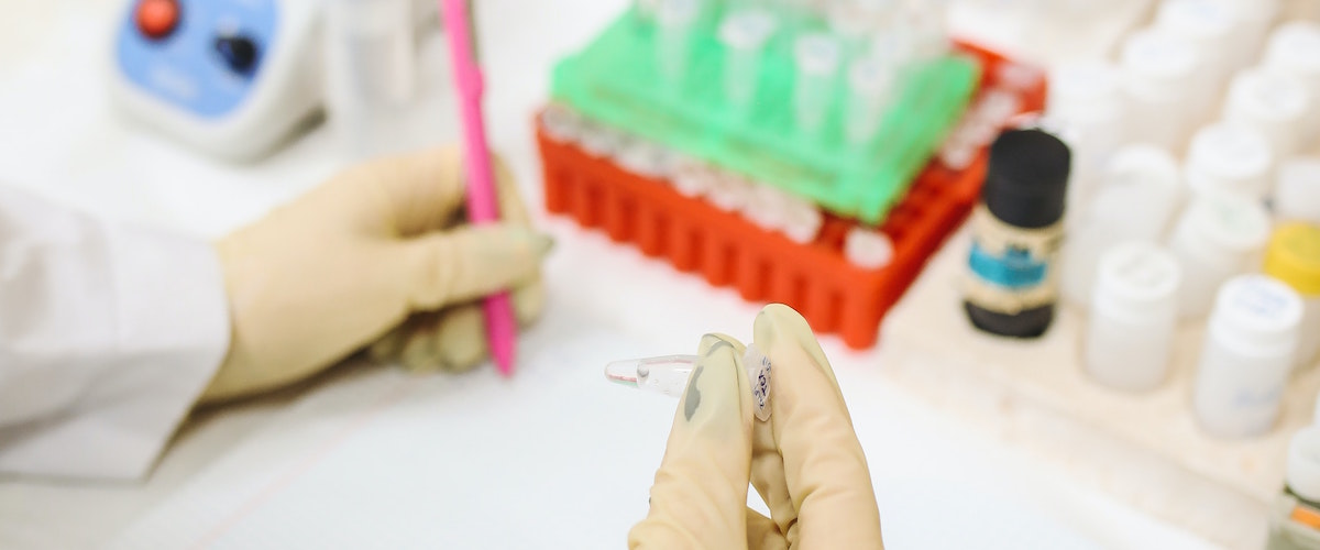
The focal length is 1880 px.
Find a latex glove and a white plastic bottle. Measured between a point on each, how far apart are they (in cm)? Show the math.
Latex glove: pixel (371, 275), depth ≈ 60.7 cm
White plastic bottle: pixel (1246, 356), depth ≈ 57.0 cm
Offset across the image ≈ 27.3 cm
Depth offset = 60.7 - 57.0 = 3.7 cm
Total distance = √(offset across the image² + depth offset²) = √(27.3² + 3.7²) = 27.5 cm
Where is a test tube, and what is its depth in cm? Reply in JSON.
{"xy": [681, 371], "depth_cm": 48.5}
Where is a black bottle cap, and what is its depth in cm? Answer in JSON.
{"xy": [1027, 178], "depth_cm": 58.1}
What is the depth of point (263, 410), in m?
0.62
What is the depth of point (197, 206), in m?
0.71
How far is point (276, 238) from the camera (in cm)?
61.3
